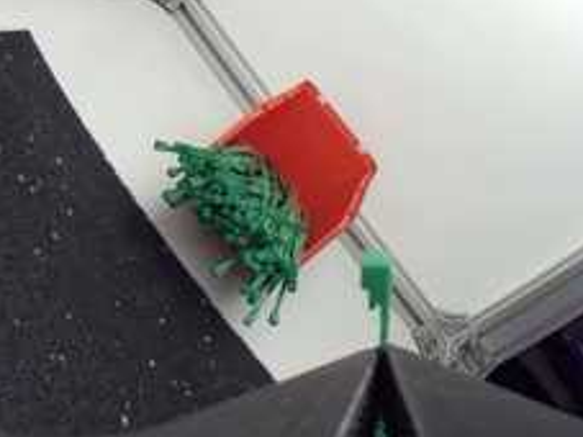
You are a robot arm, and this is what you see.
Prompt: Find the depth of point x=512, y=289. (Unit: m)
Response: 0.818 meters

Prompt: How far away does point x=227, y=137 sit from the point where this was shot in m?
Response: 0.544 meters

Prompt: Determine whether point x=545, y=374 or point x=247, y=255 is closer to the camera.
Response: point x=247, y=255

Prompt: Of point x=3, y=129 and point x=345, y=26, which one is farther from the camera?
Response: point x=345, y=26

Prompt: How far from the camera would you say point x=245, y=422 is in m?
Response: 0.063 meters

